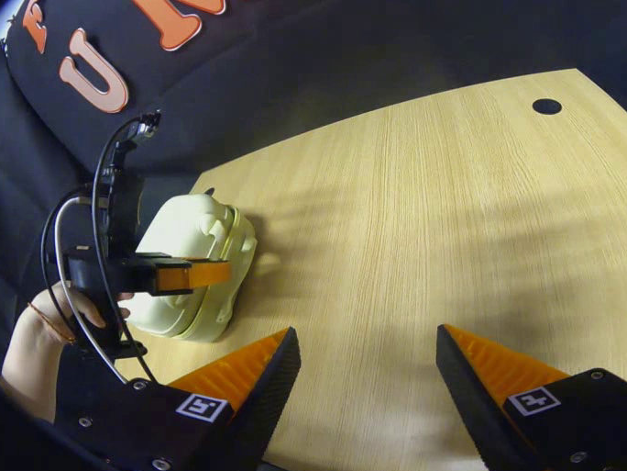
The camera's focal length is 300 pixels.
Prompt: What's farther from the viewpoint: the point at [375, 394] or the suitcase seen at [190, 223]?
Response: The suitcase seen at [190, 223] is more distant.

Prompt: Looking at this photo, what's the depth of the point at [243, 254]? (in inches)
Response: Maybe 18.9 inches.

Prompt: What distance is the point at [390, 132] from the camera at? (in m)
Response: Somewhere near 0.524 meters.

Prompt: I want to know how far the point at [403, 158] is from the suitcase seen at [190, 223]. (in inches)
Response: Roughly 14.5 inches in a straight line.

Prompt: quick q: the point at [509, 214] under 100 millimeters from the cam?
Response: No

